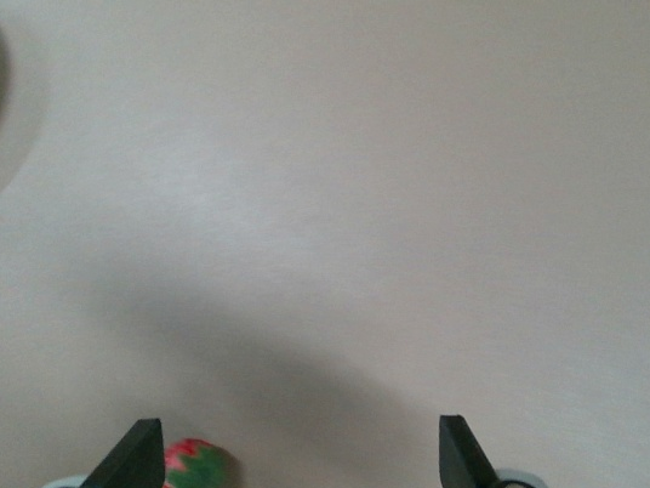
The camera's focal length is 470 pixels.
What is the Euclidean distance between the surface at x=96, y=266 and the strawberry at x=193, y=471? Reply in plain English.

Measured point to point, the surface at x=96, y=266 and the strawberry at x=193, y=471 are 13.3 centimetres apart.

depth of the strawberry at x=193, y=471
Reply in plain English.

From the viewpoint of this photo, the strawberry at x=193, y=471 is 21.9 centimetres away.

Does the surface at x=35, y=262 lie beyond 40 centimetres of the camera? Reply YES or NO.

NO

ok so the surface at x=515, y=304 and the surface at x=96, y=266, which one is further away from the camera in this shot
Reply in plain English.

Given the surface at x=515, y=304 and the surface at x=96, y=266, the farther one from the lens is the surface at x=96, y=266.

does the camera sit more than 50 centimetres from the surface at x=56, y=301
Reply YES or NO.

NO

